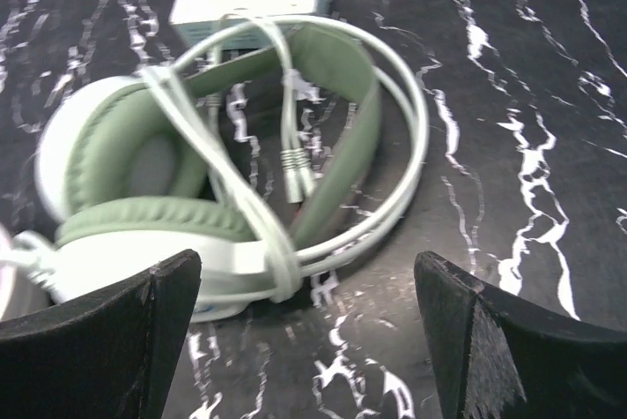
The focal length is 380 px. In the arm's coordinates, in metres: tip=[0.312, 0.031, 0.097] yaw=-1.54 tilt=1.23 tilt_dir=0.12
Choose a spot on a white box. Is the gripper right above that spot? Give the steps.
White box: pixel (188, 18)
Spot straight below the gripper: (347, 291)
Gap right in the picture ≈ -0.108 m
Gap up in the picture ≈ 0.202 m
Picture right, in the arm's axes = (cos(yaw), sin(yaw)) = (cos(-1.54), sin(-1.54)) = (0.031, -1.000)
Picture up, in the arm's axes = (-sin(yaw), cos(yaw)) = (1.000, 0.031)
Move = gap right · picture right + gap up · picture up = -0.108 · (0.031, -1.000) + 0.202 · (1.000, 0.031) = (0.199, 0.114) m
Target = tip + move = (0.312, 0.031) + (0.199, 0.114) = (0.511, 0.145) m
Length of the move = √(0.199² + 0.114²) = 0.229 m
Lined up (within 0.02 m)? 0.229 ≥ 0.02, so no
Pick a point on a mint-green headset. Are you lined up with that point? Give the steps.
Mint-green headset: pixel (131, 152)
Spot straight below the gripper: (347, 291)
Gap right in the picture ≈ -0.095 m
Gap up in the picture ≈ 0.063 m
Picture right, in the arm's axes = (cos(yaw), sin(yaw)) = (cos(-1.54), sin(-1.54)) = (0.031, -1.000)
Picture up, in the arm's axes = (-sin(yaw), cos(yaw)) = (1.000, 0.031)
Move = gap right · picture right + gap up · picture up = -0.095 · (0.031, -1.000) + 0.063 · (1.000, 0.031) = (0.060, 0.097) m
Target = tip + move = (0.312, 0.031) + (0.060, 0.097) = (0.372, 0.128) m
Length of the move = √(0.060² + 0.097²) = 0.114 m
Lined up (within 0.02 m)? 0.114 ≥ 0.02, so no
